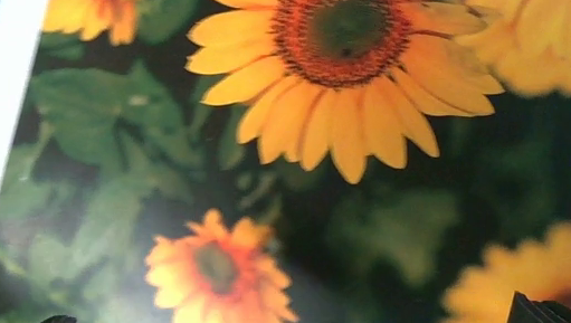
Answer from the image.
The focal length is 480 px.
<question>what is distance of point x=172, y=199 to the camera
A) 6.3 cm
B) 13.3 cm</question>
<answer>B)</answer>
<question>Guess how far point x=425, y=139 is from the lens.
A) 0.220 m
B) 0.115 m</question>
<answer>B)</answer>
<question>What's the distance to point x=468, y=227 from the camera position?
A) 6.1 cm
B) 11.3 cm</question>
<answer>B)</answer>
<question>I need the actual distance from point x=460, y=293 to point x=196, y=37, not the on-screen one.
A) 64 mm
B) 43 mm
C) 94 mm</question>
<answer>C)</answer>
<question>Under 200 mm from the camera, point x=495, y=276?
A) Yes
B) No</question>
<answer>A)</answer>
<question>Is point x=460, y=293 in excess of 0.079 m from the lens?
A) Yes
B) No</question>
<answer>A)</answer>
